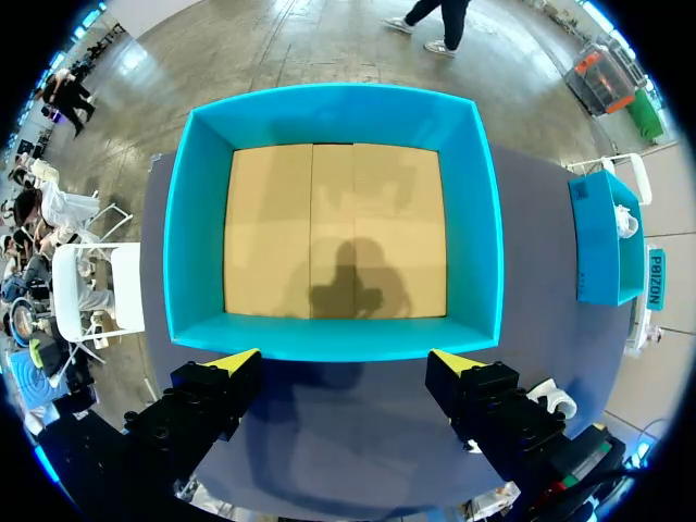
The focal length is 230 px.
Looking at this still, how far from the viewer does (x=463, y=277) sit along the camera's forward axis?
0.286 metres

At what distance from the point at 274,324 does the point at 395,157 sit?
31.6cm

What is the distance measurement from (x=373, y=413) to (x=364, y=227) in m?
0.317

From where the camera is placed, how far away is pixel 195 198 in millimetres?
249

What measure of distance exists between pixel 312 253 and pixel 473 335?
0.807 ft

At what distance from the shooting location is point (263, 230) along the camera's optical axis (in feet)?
1.106

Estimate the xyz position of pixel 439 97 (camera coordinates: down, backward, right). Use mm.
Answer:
(-203, -203, 112)

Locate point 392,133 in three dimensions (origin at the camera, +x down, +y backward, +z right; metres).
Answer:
(-0.202, -0.302, 0.070)

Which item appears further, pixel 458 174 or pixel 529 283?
pixel 529 283

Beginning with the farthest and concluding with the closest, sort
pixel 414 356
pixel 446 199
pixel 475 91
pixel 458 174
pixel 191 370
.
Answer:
pixel 475 91, pixel 446 199, pixel 458 174, pixel 414 356, pixel 191 370

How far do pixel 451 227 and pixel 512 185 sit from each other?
19.9cm

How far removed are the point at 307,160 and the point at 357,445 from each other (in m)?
0.519

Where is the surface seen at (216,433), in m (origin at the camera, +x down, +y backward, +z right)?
(0.059, -0.055, -0.045)

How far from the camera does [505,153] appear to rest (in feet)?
1.139

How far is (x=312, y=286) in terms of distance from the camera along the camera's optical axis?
339 millimetres

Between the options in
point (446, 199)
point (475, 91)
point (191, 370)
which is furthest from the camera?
point (475, 91)

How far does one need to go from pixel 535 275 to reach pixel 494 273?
25.9 cm

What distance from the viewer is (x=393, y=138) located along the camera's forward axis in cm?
31.7

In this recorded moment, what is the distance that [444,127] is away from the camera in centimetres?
26.7

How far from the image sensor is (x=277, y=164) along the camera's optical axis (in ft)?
1.102

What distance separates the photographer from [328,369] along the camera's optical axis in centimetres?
34.3

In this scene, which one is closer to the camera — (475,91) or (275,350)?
(275,350)

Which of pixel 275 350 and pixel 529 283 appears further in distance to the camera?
pixel 529 283
